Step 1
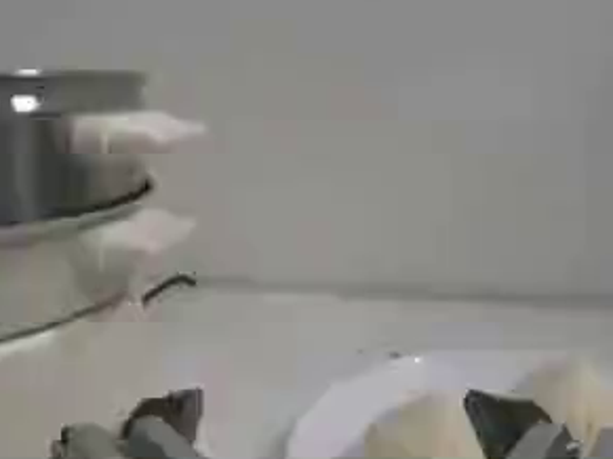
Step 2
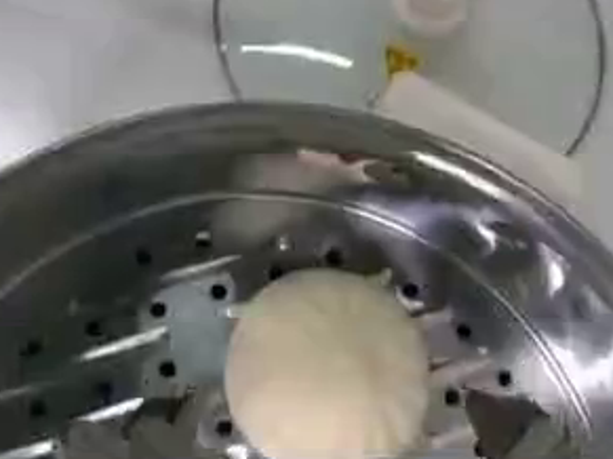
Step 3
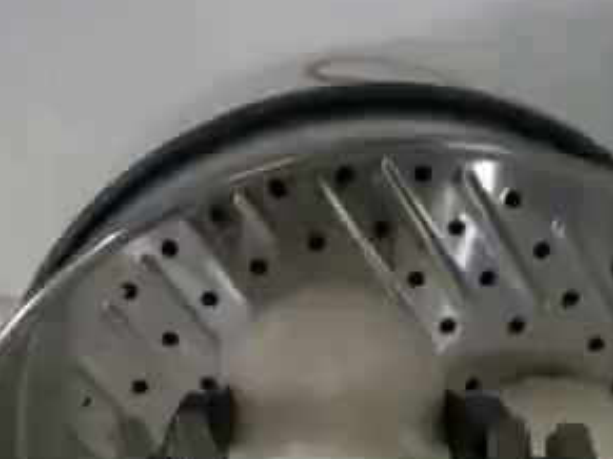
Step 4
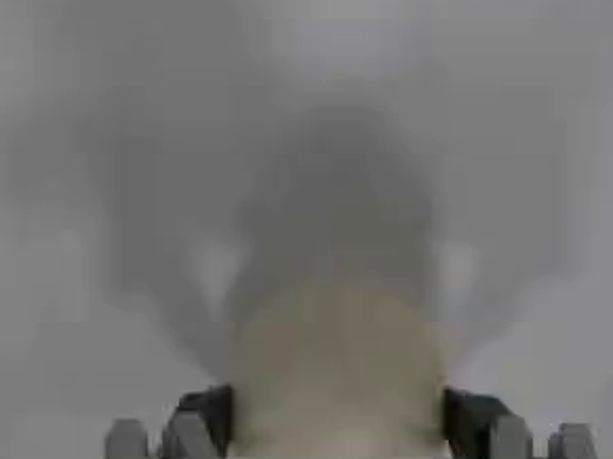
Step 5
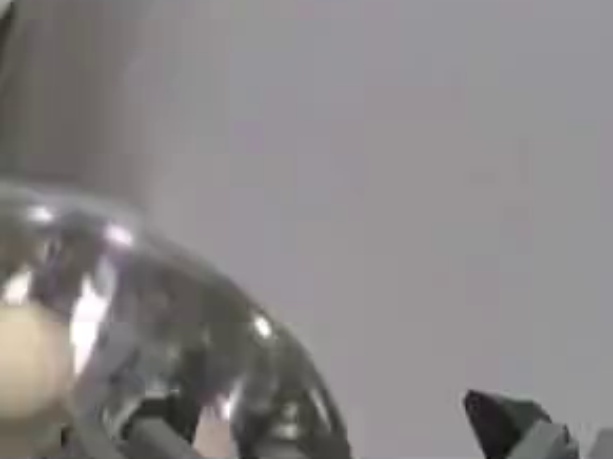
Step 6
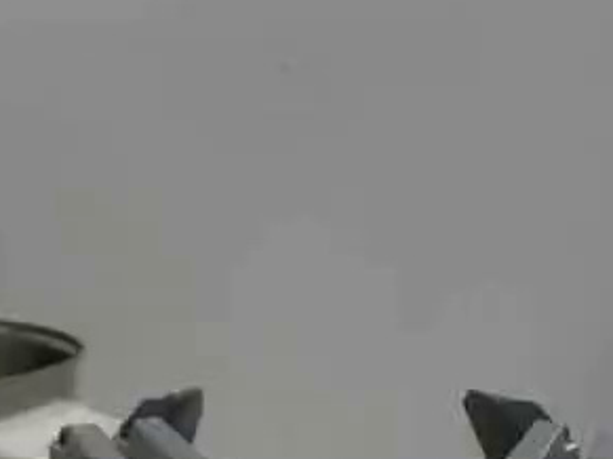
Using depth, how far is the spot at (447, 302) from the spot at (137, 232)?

27.8 centimeters

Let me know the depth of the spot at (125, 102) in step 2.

46.3 centimeters

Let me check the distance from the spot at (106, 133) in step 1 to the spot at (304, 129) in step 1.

36.4 centimeters

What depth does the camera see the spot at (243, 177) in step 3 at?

17.7 centimeters

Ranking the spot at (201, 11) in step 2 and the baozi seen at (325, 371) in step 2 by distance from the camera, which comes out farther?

The spot at (201, 11) in step 2

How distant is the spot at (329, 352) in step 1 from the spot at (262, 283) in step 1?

17.1 centimeters

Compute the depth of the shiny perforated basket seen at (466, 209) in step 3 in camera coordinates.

25.7 centimeters

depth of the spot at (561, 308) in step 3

27.3 centimeters

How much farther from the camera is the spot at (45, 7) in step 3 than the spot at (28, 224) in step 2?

13.3 centimeters

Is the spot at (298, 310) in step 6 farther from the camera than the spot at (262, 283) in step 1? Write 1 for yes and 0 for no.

0

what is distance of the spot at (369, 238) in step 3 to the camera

25.8 centimeters

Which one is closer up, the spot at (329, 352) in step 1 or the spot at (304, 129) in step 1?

The spot at (329, 352) in step 1

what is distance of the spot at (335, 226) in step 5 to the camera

65.5 centimeters

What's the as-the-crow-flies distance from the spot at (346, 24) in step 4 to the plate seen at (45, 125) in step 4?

11.2 centimeters

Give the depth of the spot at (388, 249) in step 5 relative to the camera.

59.5 centimeters

